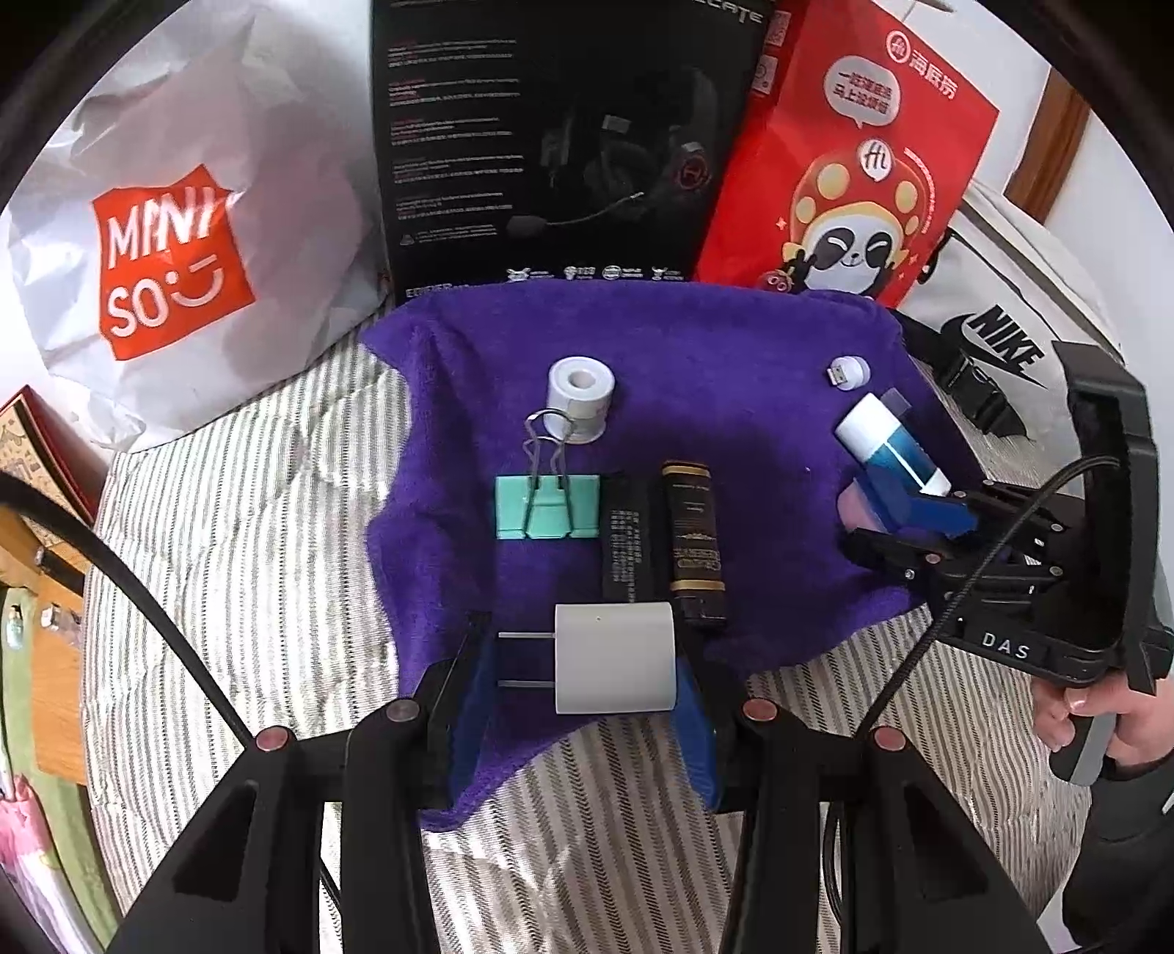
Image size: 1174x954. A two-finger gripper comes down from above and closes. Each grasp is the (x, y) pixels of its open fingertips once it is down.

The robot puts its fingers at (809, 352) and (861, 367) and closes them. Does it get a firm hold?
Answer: No

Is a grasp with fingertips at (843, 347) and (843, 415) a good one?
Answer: No

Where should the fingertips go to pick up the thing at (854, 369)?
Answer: [[812, 354], [879, 403]]

